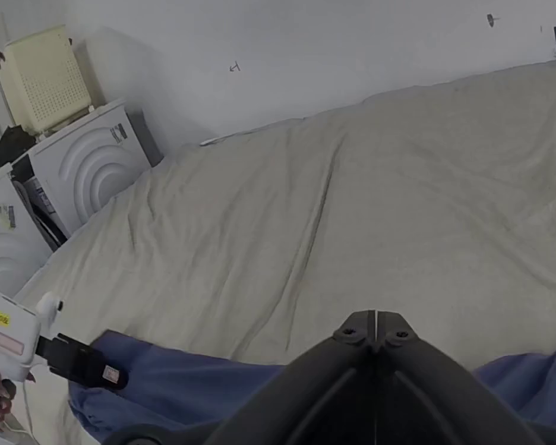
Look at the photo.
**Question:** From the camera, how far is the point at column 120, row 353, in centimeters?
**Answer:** 44.9 cm

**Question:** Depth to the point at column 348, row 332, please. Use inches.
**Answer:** 4.1 in

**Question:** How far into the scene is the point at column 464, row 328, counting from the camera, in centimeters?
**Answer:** 28.2 cm

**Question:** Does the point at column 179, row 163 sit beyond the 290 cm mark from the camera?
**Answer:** No

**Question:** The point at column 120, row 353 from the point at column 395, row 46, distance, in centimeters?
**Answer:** 112.5 cm

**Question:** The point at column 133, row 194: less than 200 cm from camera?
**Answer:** Yes

